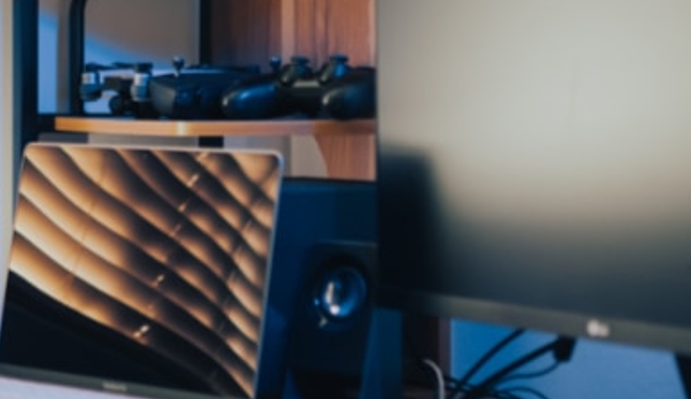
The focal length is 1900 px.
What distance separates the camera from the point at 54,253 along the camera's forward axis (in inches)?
86.5

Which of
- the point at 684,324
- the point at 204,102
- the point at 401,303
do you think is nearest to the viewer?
the point at 684,324

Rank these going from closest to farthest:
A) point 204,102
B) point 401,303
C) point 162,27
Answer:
point 401,303 → point 204,102 → point 162,27

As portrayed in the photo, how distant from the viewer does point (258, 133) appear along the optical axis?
2.24 meters

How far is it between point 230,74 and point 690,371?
87 centimetres

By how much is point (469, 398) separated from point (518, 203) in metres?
0.36

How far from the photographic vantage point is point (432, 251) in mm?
1910

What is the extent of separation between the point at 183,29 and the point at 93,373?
874 mm

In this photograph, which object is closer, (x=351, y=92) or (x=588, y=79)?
(x=588, y=79)

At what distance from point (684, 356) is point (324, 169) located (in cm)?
97

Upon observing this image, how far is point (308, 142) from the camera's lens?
2.60m

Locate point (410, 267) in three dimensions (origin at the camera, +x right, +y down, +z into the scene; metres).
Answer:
(0.07, 0.07, 1.94)

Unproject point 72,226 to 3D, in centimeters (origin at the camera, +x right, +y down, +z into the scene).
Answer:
(-31, 3, 218)

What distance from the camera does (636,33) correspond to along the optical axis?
165 cm

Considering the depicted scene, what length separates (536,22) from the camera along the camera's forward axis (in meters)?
1.77

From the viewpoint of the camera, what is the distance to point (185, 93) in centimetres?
229

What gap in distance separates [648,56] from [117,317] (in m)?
0.73

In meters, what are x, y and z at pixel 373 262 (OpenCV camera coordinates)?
(0.03, 0.07, 2.03)

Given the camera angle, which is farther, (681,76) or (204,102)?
(204,102)

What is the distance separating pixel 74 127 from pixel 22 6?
1.00 ft

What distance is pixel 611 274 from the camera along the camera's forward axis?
1681 millimetres

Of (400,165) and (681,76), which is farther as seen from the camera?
(400,165)

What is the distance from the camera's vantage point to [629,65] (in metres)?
1.66
